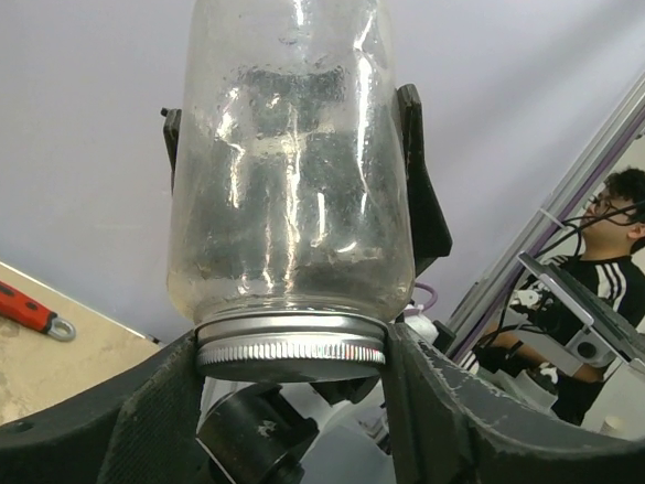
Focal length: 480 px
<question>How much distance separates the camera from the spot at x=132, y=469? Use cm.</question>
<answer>8.0 cm</answer>
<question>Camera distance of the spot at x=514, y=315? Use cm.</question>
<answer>67.9 cm</answer>
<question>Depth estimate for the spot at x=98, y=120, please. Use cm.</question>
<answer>60.0 cm</answer>
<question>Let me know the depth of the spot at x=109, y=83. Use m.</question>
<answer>0.588 m</answer>
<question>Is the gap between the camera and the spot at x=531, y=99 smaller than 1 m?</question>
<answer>Yes</answer>
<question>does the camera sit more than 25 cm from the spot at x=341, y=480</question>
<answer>Yes</answer>
